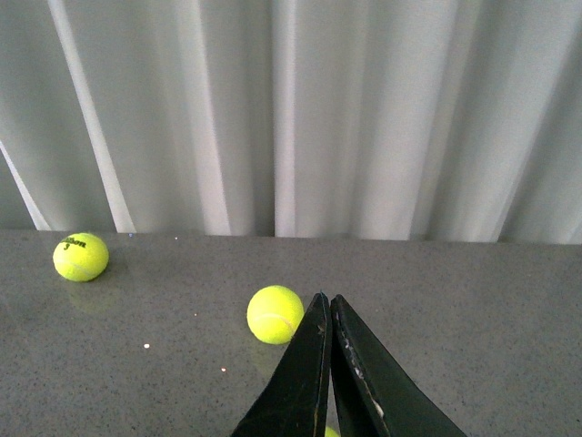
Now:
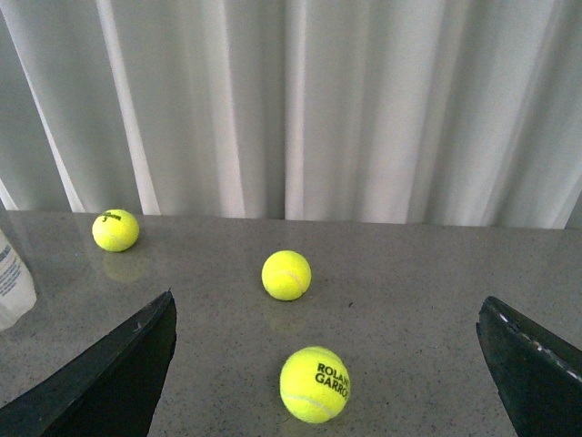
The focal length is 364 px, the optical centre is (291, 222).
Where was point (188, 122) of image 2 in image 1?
[163, 130]
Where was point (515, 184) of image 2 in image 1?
[529, 195]
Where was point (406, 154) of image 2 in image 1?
[410, 165]
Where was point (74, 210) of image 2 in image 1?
[38, 228]
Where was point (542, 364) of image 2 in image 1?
on the gripper
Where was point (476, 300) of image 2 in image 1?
[491, 339]
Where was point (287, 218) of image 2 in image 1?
[277, 234]
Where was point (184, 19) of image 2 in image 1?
[151, 11]
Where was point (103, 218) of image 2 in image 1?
[64, 245]
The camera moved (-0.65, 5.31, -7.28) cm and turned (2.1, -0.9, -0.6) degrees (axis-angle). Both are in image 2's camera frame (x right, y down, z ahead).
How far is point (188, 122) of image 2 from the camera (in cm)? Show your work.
Same point in image 1: (163, 130)
Lens distortion: small
Corrected for the turn = (163, 130) rotated by (-2.1, 0.9, 0.6) degrees = (171, 143)
Parallax in y = 143 - 122 = 21 px
Pixels from centre = 143 - 222 = -79 px
Depth = (focal length * move down - pixels from centre * move ahead) / parallax = (364 * 5.31 - (-79) * (-7.28)) / 21 = (1932.84 - 575.12) / 21 = 1357.72 / 21 = 64.7 cm
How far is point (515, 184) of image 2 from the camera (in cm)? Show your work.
Same point in image 1: (529, 195)
Lens distortion: small
Corrected for the turn = (529, 195) rotated by (-2.1, 0.9, 0.6) degrees = (537, 211)
Parallax in y = 211 - 184 = 27 px
Pixels from centre = 211 - 222 = -11 px
Depth = (focal length * move down - pixels from centre * move ahead) / parallax = (364 * 5.31 - (-11) * (-7.28)) / 27 = (1932.84 - 80.08) / 27 = 1852.76 / 27 = 68.6 cm
